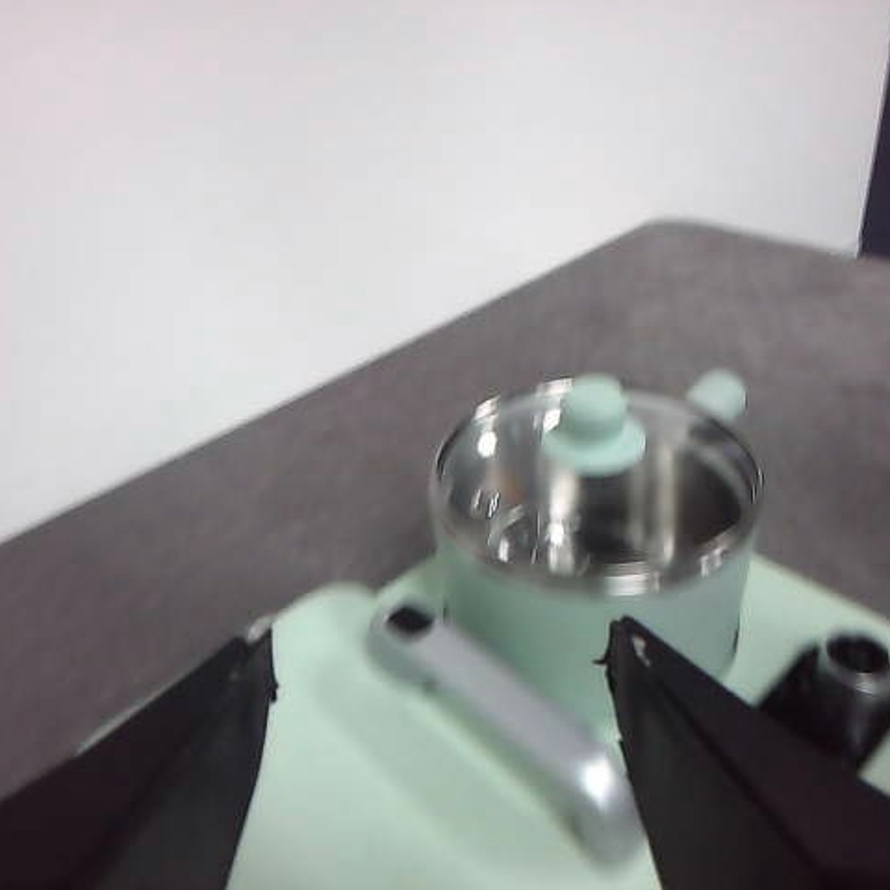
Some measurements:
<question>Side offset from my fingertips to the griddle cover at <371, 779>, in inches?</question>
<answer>My estimate is 1.2 inches left.</answer>
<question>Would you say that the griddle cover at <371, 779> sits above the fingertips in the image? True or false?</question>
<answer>False.</answer>
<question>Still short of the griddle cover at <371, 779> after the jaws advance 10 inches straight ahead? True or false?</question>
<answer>false</answer>
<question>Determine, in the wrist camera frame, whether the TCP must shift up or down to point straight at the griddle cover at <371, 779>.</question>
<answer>The gripper should go down.</answer>
